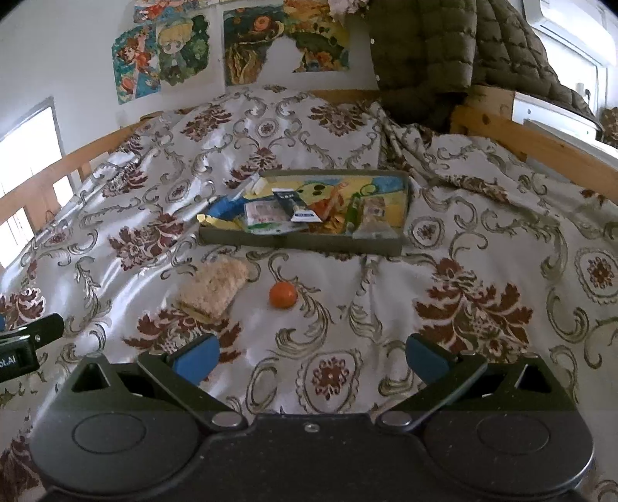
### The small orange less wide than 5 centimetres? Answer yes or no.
Yes.

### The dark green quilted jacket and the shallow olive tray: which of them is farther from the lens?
The dark green quilted jacket.

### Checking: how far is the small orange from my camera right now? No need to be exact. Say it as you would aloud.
Thirty-six centimetres.

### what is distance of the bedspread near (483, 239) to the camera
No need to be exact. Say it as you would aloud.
Thirty-eight centimetres.

